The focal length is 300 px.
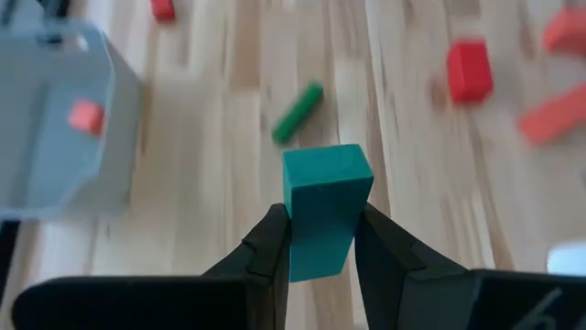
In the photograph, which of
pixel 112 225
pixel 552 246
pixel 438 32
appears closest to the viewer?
pixel 552 246

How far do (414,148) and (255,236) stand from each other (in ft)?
0.866

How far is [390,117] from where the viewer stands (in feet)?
1.034

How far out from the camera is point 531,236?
0.879 feet

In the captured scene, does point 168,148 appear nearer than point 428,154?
No

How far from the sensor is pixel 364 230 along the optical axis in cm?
8.8

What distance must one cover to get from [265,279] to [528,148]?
335mm

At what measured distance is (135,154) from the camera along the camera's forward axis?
1.099 ft

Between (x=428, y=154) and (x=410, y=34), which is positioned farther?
(x=410, y=34)

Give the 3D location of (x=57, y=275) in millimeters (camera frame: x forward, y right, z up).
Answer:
(303, -246, -111)

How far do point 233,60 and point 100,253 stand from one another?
0.259 m

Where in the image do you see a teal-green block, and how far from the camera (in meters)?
(322,209), 0.087 meters

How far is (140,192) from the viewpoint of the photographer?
0.321 meters

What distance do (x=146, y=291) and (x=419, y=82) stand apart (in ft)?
1.134

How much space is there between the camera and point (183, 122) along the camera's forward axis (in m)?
0.341

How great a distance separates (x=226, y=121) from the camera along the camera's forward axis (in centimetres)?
33.6

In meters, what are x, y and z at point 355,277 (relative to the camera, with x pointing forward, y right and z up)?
(0.275, 0.056, -0.102)

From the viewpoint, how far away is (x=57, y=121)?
35.5 cm
